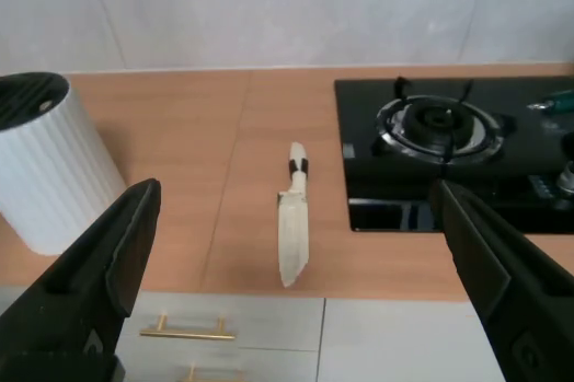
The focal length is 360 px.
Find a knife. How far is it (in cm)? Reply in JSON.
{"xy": [295, 223], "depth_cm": 45.0}
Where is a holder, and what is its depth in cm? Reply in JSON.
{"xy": [26, 159], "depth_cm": 38.6}
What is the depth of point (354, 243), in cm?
43.6
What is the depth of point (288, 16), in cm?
73.2
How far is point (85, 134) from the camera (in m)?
0.451
